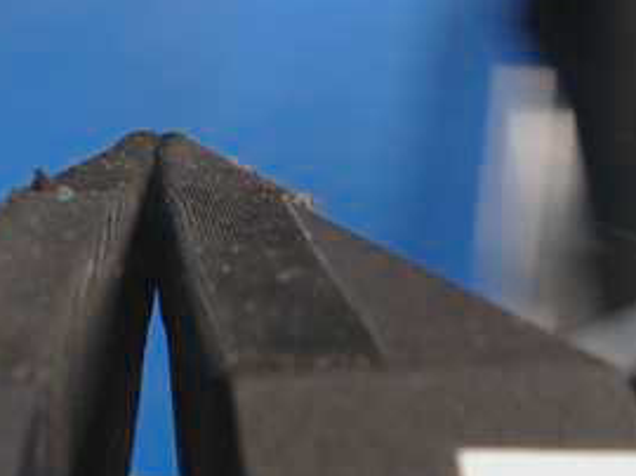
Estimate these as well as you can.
Estimate the camera's range to the surface at <429, 375>. In centimetres, please. A rough figure will do. Tell me briefly.
=> It's 8 centimetres away.
Using depth, how far is the surface at <597, 453> from the surface at <429, 375>? In centimetres, please. A rough figure will do. Tell me briefly.
=> I get 1 centimetre.
Checking: how far is the surface at <276, 15> from the surface at <580, 81>? In centimetres, please. A rough figure will do. Tell me briefly.
=> It's about 12 centimetres.
What distance is the surface at <580, 81> from the camera at? In centimetres, please. A rough figure will do. Tell me briefly.
=> 25 centimetres or so.
Is the surface at <177, 78> more than 19 centimetres from where the picture was taken? Write 1 for yes and 0 for no.
=> 1
Am I right that the surface at <276, 15> is closer to the camera than the surface at <597, 453>, or not? Write 1 for yes and 0 for no.
=> 0
